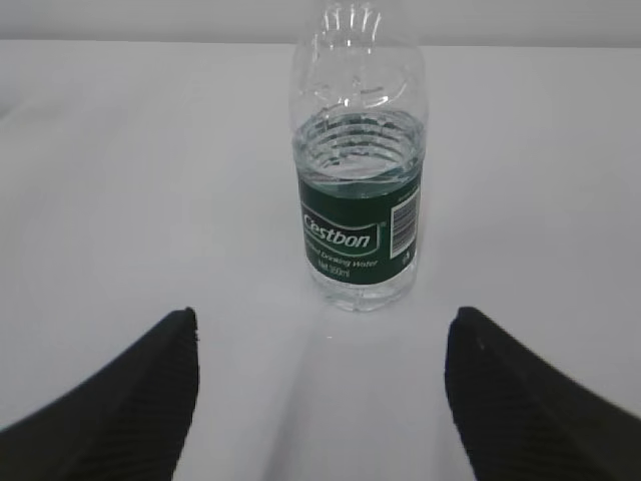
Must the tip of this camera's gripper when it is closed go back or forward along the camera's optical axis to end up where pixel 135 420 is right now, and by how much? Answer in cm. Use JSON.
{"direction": "back", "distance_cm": 3.8}

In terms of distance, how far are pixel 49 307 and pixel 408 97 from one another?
0.313 metres

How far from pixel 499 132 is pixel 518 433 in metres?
0.324

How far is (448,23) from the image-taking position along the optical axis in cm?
50.5

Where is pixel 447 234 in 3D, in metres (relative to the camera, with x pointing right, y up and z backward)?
(0.075, -0.007, -0.295)

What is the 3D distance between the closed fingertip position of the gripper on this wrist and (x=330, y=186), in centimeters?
8.9

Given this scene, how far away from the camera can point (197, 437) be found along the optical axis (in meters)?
0.213

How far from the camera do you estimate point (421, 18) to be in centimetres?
50.7

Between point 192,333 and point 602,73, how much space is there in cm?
44.1

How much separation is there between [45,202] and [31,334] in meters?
0.123

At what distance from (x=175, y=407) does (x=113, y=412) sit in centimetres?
2.9

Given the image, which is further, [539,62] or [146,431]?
[539,62]

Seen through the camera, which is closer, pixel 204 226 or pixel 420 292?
pixel 420 292

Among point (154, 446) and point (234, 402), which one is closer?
point (154, 446)

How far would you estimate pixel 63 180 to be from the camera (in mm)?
372

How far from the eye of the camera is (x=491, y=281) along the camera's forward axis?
0.870ft

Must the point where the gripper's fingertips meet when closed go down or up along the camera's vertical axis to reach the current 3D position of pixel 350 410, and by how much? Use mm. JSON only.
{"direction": "down", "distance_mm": 57}

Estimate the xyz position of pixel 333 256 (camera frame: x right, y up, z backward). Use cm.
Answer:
(0.5, -1.6, -22.7)

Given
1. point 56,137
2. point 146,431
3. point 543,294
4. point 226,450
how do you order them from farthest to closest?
point 56,137 > point 543,294 > point 226,450 > point 146,431

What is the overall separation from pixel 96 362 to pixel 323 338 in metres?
0.113

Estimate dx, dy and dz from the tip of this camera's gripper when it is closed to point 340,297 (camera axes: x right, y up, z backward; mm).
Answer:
(10, -12, -125)

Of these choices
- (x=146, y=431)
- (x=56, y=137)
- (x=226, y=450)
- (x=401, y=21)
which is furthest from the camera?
(x=401, y=21)

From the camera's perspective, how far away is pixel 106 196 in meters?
0.352

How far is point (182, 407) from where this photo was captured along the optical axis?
10.8cm

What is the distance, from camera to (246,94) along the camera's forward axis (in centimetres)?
45.4

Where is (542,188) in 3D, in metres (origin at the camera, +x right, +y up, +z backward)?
(0.142, 0.022, -0.319)

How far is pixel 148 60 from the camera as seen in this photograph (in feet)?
1.736
